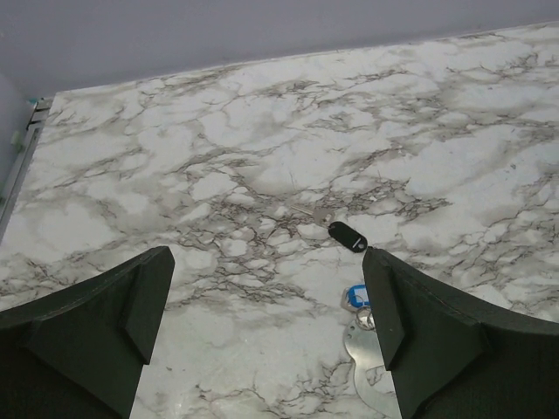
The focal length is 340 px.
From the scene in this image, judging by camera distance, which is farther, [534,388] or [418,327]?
[418,327]

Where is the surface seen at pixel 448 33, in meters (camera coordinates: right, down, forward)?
(0.287, -0.312, 0.585)

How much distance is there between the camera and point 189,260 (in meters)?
0.39

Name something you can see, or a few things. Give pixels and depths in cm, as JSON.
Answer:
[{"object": "blue key", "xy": [356, 297], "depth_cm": 34.4}]

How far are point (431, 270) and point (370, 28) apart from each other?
42.5 centimetres

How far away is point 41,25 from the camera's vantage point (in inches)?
19.69

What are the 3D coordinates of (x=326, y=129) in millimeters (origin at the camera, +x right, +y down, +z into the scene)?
(61, -118, 480)

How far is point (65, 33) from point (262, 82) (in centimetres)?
30.7

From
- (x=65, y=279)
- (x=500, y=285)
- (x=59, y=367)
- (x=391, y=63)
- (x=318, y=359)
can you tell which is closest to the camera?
(x=59, y=367)

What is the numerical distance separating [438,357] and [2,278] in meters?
0.47

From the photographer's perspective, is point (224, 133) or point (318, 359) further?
point (224, 133)

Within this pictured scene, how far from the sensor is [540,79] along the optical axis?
1.662 ft

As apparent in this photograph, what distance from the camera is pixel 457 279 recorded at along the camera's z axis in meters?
0.35

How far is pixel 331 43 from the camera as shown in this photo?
1.909ft

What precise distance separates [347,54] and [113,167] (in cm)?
41.1

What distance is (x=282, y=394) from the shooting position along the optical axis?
0.30m

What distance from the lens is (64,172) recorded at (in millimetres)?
472

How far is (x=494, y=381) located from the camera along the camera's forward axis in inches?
2.41
